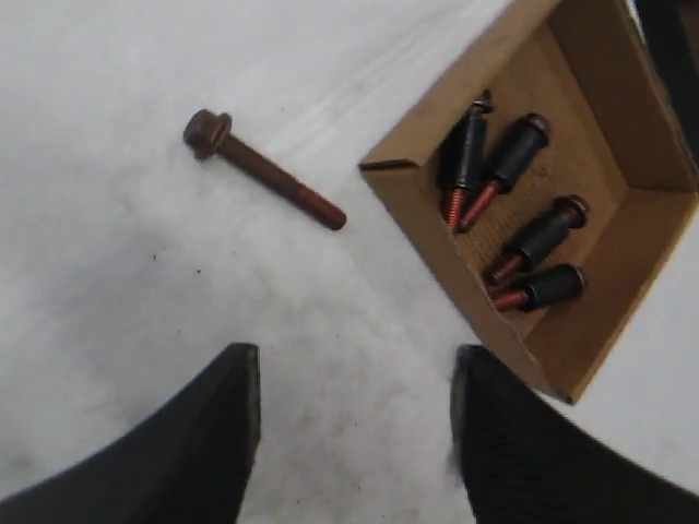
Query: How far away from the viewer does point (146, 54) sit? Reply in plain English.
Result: 19.3 cm or so.
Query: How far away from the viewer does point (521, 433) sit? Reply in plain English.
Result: 8.1 cm or so.
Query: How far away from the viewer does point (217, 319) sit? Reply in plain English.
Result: 20.7 cm or so.
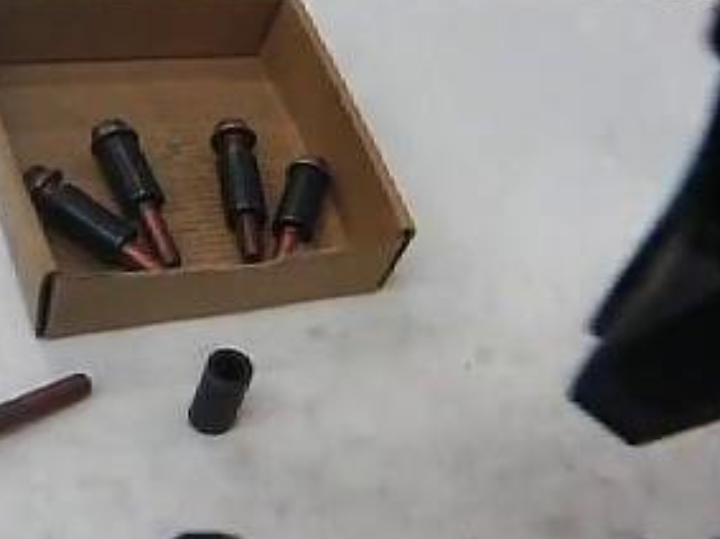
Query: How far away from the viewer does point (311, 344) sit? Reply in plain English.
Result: 52.4 cm or so.
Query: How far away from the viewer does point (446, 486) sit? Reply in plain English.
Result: 49.9 cm or so.
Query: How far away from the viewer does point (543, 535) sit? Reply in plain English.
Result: 49.7 cm or so.
